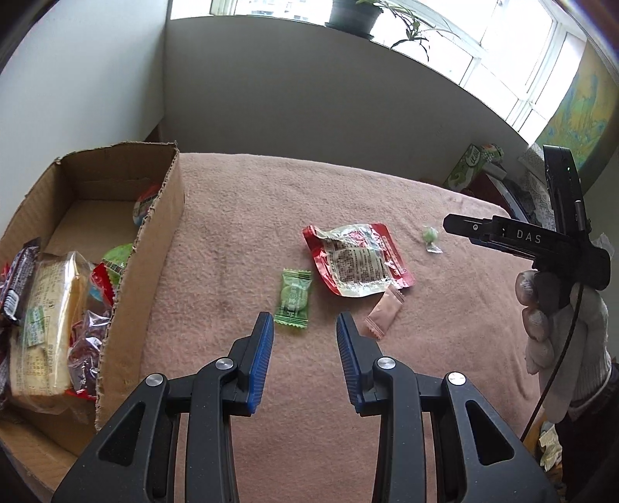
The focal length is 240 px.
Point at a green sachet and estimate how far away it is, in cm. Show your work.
Pixel: (291, 311)
Endpoints: (280, 296), (307, 299)
Size in the image = √((307 - 280)² + (299 - 296)²) = 27 px
True size ≈ 2.1 cm
Depth = focal length · true size / size in the image = 240 · 2.1 / 27 = 18.7 cm
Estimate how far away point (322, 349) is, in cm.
16.3
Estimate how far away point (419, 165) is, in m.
0.826
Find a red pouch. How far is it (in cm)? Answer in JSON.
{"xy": [358, 259], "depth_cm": 20.2}
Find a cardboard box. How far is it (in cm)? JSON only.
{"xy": [121, 170], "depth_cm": 16.5}
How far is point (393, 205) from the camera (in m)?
0.282
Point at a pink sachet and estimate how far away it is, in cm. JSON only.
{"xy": [379, 320], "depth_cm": 18.2}
